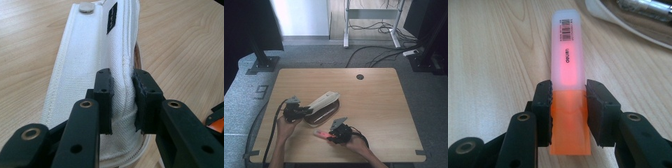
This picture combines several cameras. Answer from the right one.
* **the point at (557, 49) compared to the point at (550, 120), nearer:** the point at (550, 120)
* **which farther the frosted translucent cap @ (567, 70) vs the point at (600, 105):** the frosted translucent cap @ (567, 70)
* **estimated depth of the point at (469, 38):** 15.6cm
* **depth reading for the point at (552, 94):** 8.5cm
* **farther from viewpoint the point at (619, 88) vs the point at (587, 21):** the point at (587, 21)
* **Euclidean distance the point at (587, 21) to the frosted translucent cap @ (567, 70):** 8.6cm
